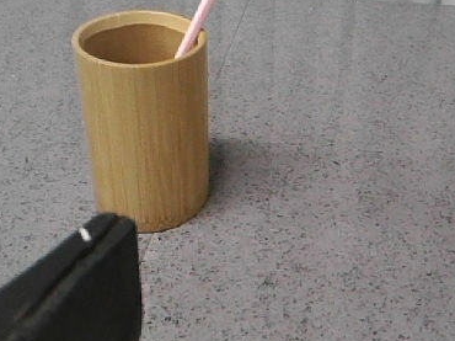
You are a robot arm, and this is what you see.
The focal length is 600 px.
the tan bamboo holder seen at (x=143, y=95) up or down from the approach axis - down
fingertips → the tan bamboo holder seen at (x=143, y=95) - 26.8 centimeters
